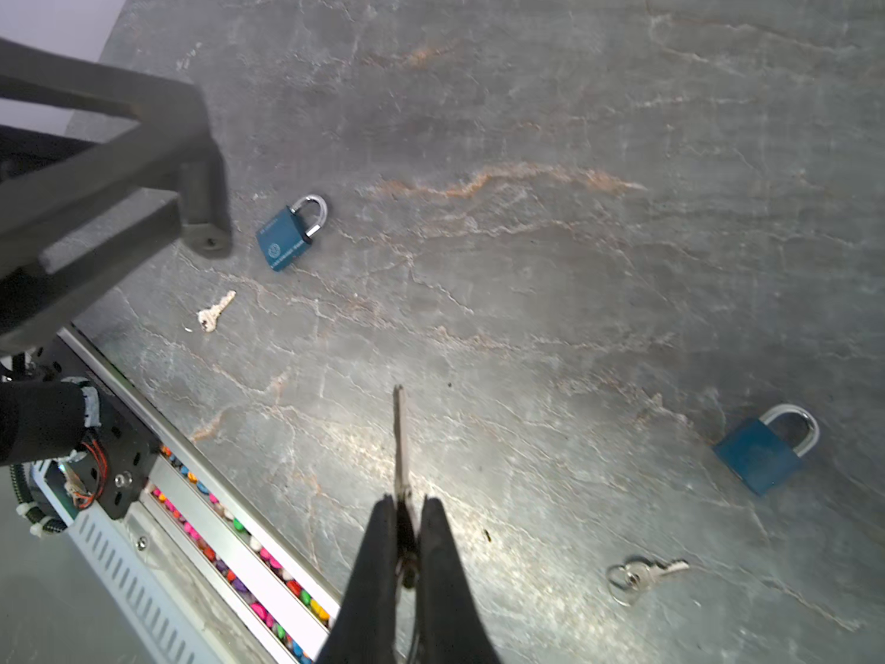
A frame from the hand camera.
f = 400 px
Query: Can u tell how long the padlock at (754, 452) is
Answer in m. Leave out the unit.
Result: 0.04
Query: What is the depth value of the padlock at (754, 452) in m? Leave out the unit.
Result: 0.19
